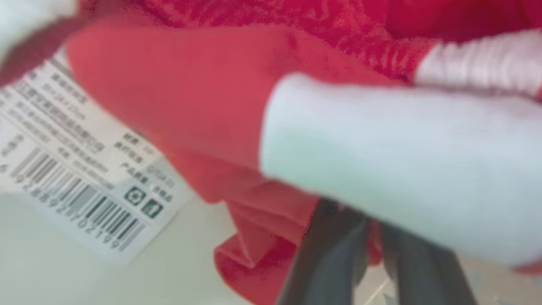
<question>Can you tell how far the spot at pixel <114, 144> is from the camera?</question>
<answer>0.154 metres</answer>
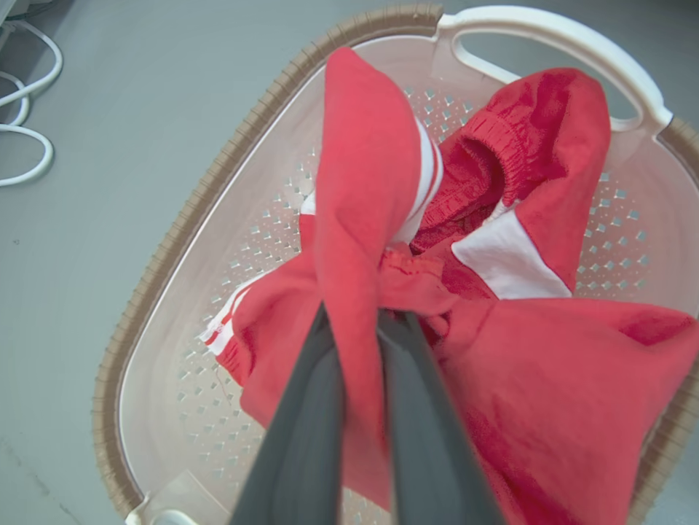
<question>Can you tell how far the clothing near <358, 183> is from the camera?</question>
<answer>0.087 metres</answer>
